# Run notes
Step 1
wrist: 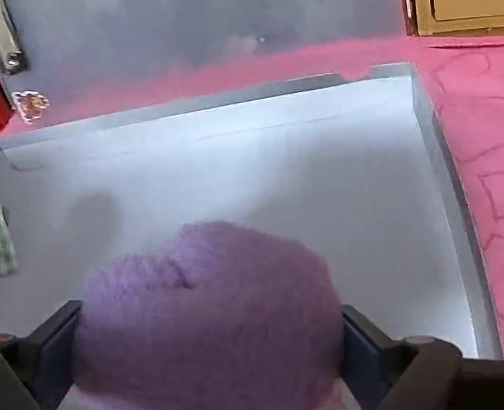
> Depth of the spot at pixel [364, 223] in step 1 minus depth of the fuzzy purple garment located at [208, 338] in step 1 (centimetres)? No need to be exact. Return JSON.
{"result_cm": 16}
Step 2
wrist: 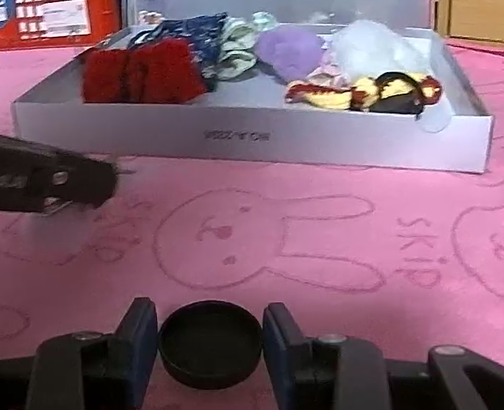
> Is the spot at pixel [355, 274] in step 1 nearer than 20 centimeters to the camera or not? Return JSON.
{"result": false}
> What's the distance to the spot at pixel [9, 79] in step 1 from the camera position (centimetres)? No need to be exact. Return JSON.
{"result_cm": 39}
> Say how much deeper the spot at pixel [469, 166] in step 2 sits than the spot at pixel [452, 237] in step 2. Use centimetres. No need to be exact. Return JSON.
{"result_cm": 5}
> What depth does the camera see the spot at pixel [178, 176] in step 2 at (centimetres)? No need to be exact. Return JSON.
{"result_cm": 30}
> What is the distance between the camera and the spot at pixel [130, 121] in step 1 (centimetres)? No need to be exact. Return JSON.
{"result_cm": 34}
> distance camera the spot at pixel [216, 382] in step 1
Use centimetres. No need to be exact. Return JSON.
{"result_cm": 11}
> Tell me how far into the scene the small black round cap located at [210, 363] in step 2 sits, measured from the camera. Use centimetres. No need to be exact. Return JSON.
{"result_cm": 14}
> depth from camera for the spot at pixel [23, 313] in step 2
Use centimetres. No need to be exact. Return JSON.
{"result_cm": 20}
